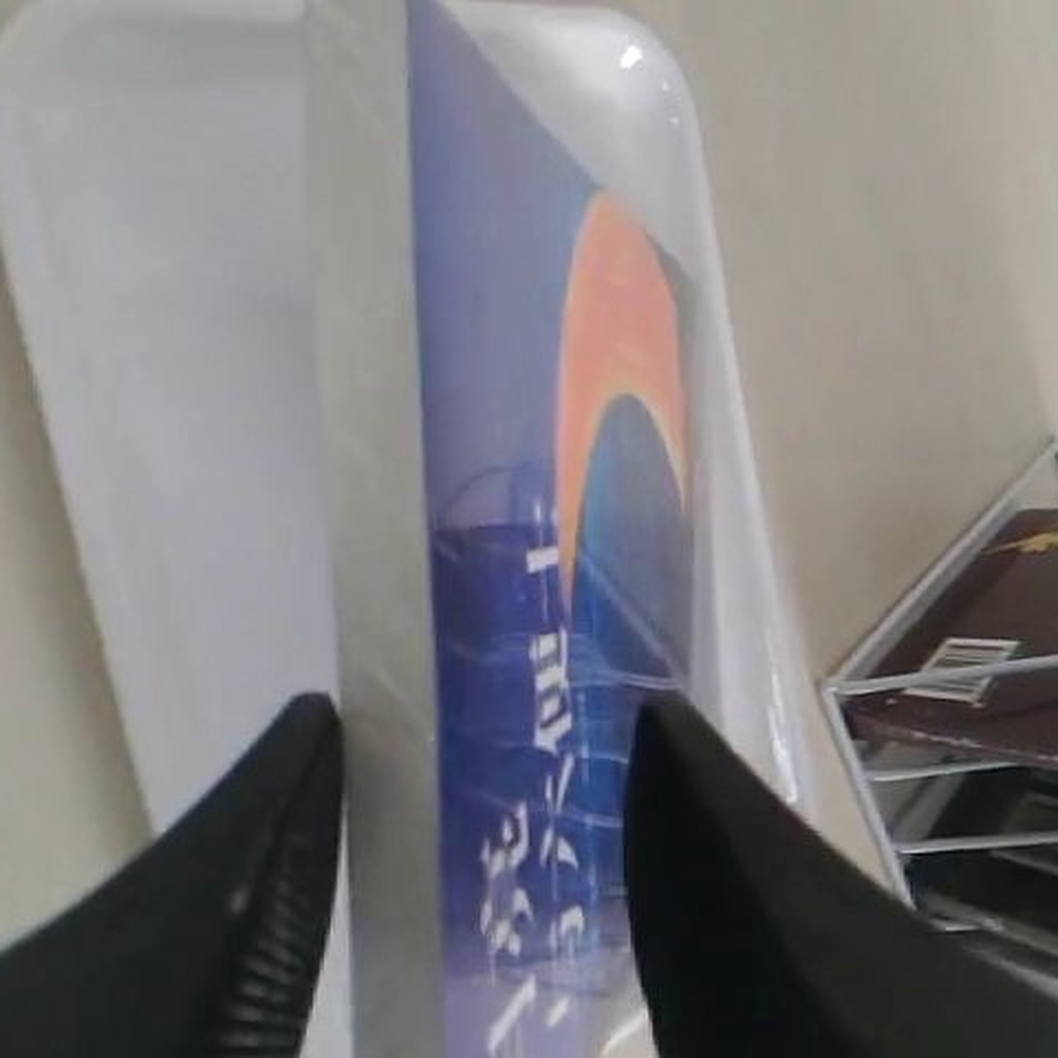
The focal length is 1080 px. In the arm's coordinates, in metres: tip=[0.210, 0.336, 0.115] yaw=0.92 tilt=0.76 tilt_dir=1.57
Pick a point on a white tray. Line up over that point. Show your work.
White tray: at (155, 397)
Spot straight below the gripper: (113, 670)
Error right in the picture ≈ 0.005 m
Error up in the picture ≈ 0.056 m
Picture right, in the arm's axes = (cos(yaw), sin(yaw)) = (cos(0.92), sin(0.92)) = (0.606, 0.796)
Picture up, in the arm's axes = (-sin(yaw), cos(yaw)) = (-0.796, 0.606)
Move = error right × picture right + error up × picture up = 0.005 × (0.606, 0.796) + 0.056 × (-0.796, 0.606) = (-0.042, 0.038) m
Goal = tip + move = (0.210, 0.336) + (-0.042, 0.038) = (0.168, 0.374) m
Length of the move = √((-0.042)² + 0.038²) = 0.057 m
Lined up already (within 0.02 m)? 0.057 ≥ 0.02, so no
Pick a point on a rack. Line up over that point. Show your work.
Rack: at (1034, 664)
Spot straight below the gripper: (113, 670)
Error right in the picture ≈ 0.261 m
Error up in the picture ≈ -0.005 m
Picture right, in the arm's axes = (cos(yaw), sin(yaw)) = (cos(0.92), sin(0.92)) = (0.606, 0.796)
Picture up, in the arm's axes = (-sin(yaw), cos(yaw)) = (-0.796, 0.606)
Move = error right × picture right + error up × picture up = 0.261 × (0.606, 0.796) + (-0.005) × (-0.796, 0.606) = (0.162, 0.205) m
Goal = tip + move = (0.210, 0.336) + (0.162, 0.205) = (0.372, 0.541) m
Length of the move = √(0.162² + 0.205²) = 0.261 m
Lined up already (within 0.02 m)? 0.261 ≥ 0.02, so no
